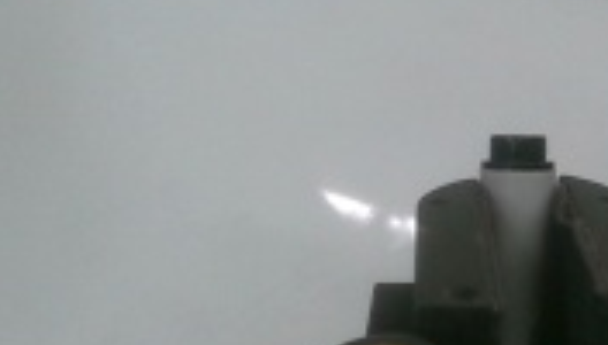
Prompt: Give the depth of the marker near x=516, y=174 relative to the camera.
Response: Close to 0.102 m.

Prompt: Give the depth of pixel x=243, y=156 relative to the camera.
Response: Close to 0.242 m.

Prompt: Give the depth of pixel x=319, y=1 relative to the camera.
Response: Close to 0.246 m.

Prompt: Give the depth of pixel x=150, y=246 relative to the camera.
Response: Close to 0.249 m.

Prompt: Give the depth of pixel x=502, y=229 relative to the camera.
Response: Close to 0.103 m.

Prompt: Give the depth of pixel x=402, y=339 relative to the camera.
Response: Close to 0.073 m.

